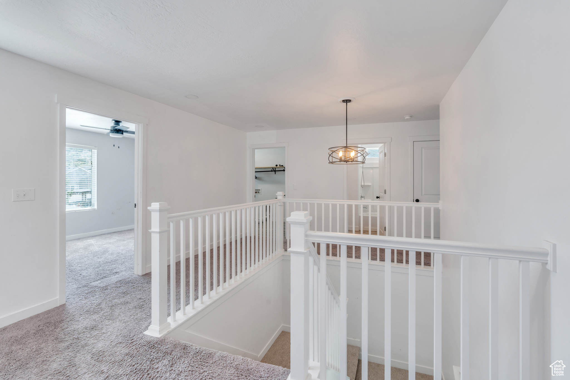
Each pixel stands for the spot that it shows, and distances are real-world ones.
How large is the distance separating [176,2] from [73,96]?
177 centimetres

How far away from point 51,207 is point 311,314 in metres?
2.59

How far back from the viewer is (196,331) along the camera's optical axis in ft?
7.20

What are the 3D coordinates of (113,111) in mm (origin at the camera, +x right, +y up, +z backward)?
(-1945, 896, -2926)

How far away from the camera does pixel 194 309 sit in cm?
221

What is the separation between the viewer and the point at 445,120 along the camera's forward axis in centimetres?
318

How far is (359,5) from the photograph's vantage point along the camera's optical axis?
1593mm

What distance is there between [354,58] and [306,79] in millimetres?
588

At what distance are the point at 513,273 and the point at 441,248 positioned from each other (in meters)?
0.71

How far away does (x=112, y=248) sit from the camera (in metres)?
4.52

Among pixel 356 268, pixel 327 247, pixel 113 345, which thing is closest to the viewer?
pixel 113 345

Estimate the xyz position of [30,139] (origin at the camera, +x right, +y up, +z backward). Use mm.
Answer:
(-2238, 440, -2262)

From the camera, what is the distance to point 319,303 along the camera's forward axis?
142 cm

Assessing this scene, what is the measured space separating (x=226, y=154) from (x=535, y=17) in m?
4.33

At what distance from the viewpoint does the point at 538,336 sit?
3.95 ft

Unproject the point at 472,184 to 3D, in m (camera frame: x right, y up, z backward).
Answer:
(1.59, 0.04, -2.18)

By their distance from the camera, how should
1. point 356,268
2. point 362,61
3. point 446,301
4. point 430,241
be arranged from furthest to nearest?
point 356,268, point 446,301, point 362,61, point 430,241

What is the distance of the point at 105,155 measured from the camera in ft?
18.9

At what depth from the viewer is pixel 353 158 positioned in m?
3.55

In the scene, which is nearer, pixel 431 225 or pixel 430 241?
pixel 430 241

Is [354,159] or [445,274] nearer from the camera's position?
[445,274]

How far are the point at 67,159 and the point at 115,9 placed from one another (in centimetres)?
490

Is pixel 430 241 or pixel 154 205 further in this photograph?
pixel 154 205
